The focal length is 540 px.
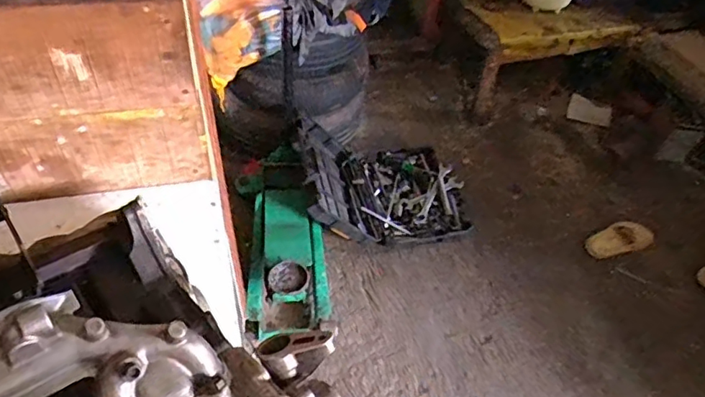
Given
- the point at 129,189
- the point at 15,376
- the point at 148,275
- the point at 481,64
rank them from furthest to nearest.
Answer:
the point at 481,64
the point at 129,189
the point at 148,275
the point at 15,376

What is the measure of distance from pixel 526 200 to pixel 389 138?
57.2 centimetres

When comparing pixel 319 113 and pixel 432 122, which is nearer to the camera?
pixel 319 113

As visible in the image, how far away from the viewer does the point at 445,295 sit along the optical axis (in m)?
1.643

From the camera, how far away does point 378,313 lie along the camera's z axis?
5.164 feet

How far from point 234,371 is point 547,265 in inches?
60.65

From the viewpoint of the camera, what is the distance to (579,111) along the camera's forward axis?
2.287 m

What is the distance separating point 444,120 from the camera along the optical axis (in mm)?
2128

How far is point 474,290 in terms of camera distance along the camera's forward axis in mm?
1678

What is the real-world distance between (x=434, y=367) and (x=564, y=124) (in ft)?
3.917

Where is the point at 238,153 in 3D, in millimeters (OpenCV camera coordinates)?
(-410, -162, 1951)

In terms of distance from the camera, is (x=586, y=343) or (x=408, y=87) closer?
(x=586, y=343)

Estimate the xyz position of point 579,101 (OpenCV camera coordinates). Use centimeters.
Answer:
(94.8, -40.7, 226.7)

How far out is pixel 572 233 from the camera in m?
1.929

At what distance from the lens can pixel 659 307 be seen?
1719mm

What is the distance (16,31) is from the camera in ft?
2.334

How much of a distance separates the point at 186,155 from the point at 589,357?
131.0 cm

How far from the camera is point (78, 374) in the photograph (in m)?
0.425

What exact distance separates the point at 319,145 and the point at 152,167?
91.5cm

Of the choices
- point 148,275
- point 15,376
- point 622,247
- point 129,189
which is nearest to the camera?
point 15,376

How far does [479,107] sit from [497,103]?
8.5 cm

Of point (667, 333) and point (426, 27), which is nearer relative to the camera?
point (667, 333)

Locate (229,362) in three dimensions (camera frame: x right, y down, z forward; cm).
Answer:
(-11.3, 15.1, 50.1)
